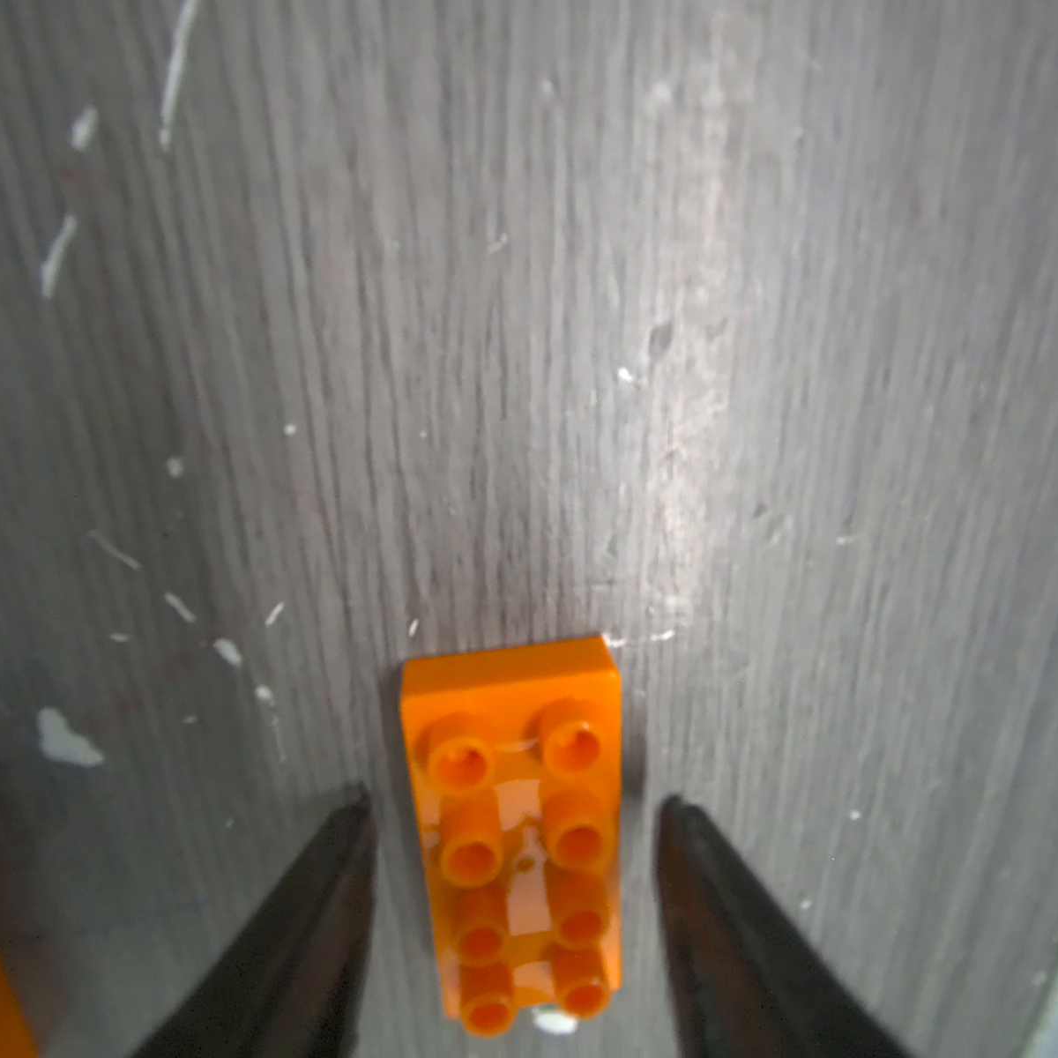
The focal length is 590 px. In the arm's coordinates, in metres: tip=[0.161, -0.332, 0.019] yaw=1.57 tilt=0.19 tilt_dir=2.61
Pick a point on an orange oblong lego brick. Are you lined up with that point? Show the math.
Orange oblong lego brick: pixel (518, 833)
Where the gripper would land: (506, 845)
Gap right in the image ≈ 0.001 m
Gap up in the image ≈ 0.006 m
Image right, in the arm's axes = (cos(yaw), sin(yaw)) = (cos(1.57), sin(1.57)) = (0.001, 1.000)
Image up, in the arm's axes = (-sin(yaw), cos(yaw)) = (-1.000, 0.001)
Move = gap right × image right + gap up × image up = 0.001 × (0.001, 1.000) + 0.006 × (-1.000, 0.001) = (-0.006, 0.001) m
Goal = tip + move = (0.161, -0.332) + (-0.006, 0.001) = (0.155, -0.331) m
Distance to move = √((-0.006)² + 0.001²) = 0.006 m
Lined up (within 0.02 m)? 0.006 < 0.02, so yes
